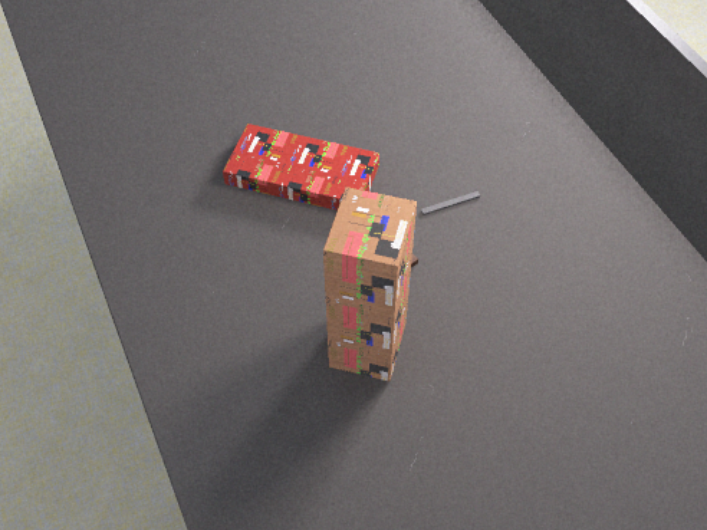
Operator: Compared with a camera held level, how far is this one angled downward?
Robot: about 55 deg
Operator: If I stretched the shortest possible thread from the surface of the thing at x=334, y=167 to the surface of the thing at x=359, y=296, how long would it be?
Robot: about 6.1 inches
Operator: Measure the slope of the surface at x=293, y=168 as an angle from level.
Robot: about 0 deg
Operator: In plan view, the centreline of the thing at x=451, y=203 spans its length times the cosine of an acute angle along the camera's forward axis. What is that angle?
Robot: about 68 deg
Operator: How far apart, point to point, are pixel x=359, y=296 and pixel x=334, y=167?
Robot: about 13.6 inches
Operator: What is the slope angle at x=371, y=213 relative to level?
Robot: about 0 deg
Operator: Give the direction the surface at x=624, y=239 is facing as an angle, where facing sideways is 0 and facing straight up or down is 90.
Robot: about 90 deg
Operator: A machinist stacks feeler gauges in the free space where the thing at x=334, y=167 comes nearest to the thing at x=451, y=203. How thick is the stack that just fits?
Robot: about 3.1 inches
